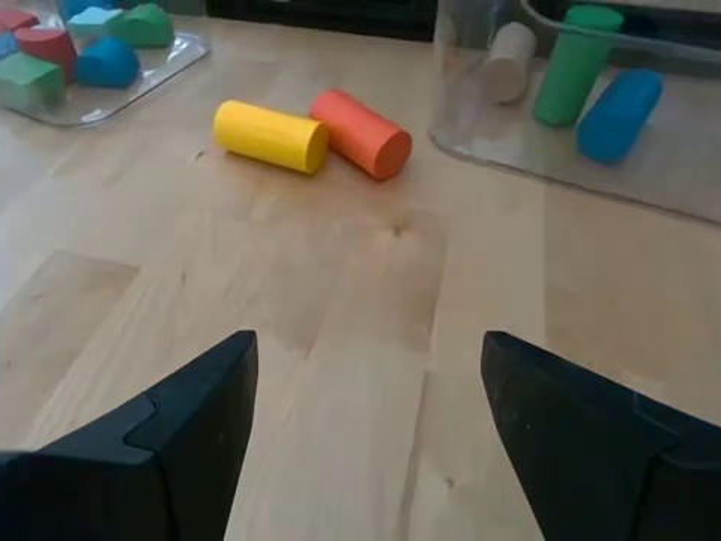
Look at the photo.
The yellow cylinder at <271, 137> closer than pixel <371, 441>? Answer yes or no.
no
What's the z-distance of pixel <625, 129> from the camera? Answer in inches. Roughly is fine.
11 inches
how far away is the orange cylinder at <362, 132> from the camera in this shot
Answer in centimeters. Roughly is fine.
27 centimeters
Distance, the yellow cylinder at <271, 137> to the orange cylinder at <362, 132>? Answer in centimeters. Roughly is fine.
5 centimeters
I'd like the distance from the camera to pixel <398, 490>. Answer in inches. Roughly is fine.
7 inches
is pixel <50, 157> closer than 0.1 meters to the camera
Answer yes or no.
no
